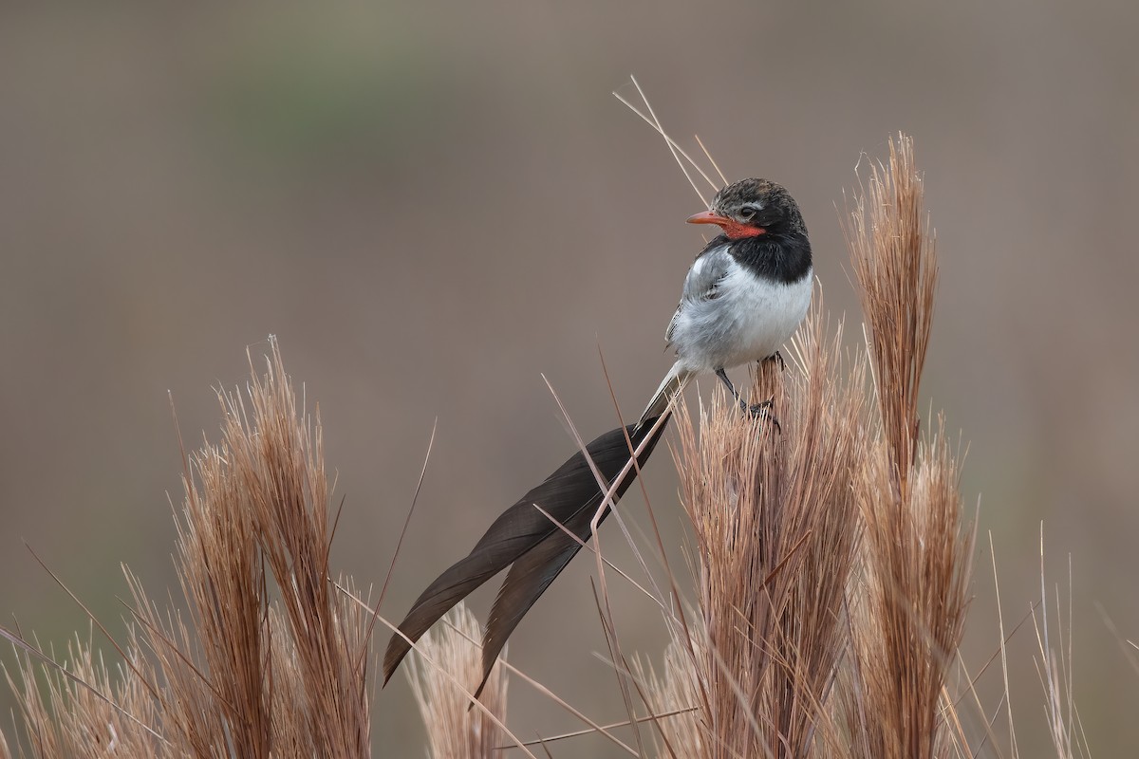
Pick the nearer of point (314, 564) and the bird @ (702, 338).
It's point (314, 564).

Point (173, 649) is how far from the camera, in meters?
The depth is 0.352 meters.

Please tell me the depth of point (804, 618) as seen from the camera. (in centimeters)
Its depth is about 34.6 centimeters.

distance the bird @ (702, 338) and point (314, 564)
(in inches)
My estimate is 6.0 inches.

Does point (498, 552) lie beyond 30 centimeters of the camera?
yes

